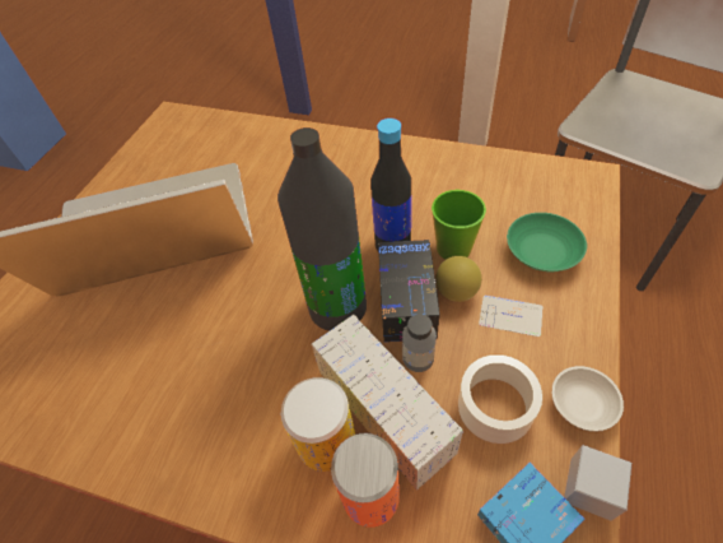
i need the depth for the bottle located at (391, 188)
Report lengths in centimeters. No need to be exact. Estimated at 69 cm.
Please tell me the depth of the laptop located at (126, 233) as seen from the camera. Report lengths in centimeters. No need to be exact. It's 69 cm away.
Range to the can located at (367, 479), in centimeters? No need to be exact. Roughly 48 cm from the viewpoint.
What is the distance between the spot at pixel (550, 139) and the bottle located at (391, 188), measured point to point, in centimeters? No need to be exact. I'd say 167 cm.
